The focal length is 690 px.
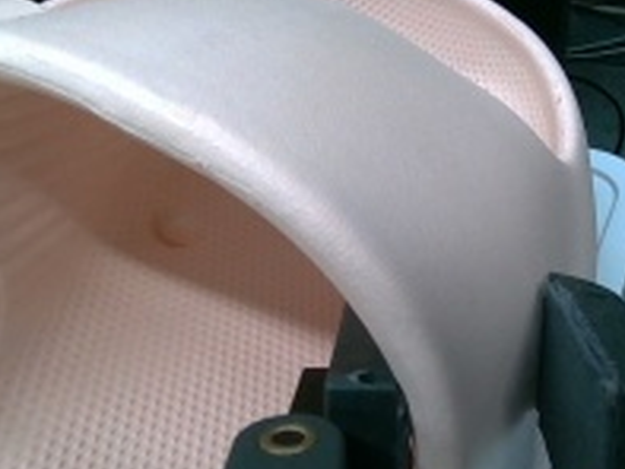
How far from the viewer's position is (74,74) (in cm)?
8.4

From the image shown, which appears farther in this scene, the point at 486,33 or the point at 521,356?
the point at 486,33

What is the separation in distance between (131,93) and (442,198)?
40 mm

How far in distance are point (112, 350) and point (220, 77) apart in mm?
109

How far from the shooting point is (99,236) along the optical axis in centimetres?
18.1

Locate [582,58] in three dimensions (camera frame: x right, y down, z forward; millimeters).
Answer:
(767, -501, 1901)

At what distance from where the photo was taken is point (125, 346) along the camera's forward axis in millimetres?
177

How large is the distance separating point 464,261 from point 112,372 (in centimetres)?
11.4

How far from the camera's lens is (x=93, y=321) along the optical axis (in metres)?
0.178

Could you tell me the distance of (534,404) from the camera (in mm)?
98

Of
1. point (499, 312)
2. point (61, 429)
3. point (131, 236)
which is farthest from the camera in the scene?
point (131, 236)

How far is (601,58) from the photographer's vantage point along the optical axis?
6.189 ft

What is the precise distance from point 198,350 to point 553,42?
152.8 centimetres

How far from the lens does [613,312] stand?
87mm

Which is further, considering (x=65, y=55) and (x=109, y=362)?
(x=109, y=362)

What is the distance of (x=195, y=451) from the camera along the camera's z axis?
165 mm

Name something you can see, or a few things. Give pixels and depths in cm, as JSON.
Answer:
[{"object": "strap wall", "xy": [217, 106], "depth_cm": 8.1}]

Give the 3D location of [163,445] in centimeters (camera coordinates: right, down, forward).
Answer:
(-3.5, 5.0, 16.6)
